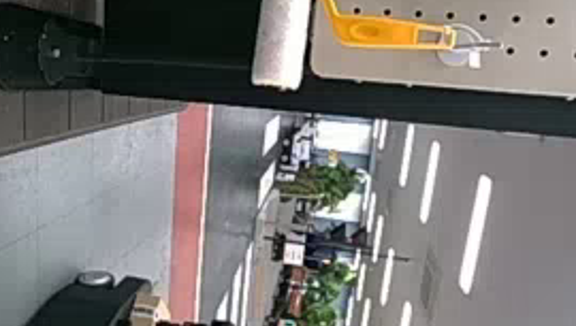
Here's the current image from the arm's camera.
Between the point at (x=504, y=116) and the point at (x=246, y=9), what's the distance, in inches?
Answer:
10.0
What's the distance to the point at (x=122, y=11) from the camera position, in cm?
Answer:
46.9
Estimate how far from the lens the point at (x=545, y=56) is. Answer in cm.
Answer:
40.8
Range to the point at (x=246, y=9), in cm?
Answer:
44.6
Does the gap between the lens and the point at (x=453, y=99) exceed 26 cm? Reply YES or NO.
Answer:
YES
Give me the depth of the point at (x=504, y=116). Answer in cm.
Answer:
42.5
